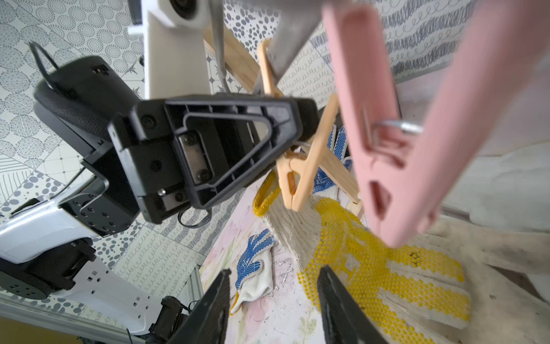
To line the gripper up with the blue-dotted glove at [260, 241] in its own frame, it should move 3.3 cm left and 28.9 cm down.
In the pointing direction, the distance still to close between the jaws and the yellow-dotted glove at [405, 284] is 5.4 cm.
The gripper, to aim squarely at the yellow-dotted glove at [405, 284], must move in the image down.
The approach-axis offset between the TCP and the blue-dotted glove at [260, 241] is 29.9 cm.
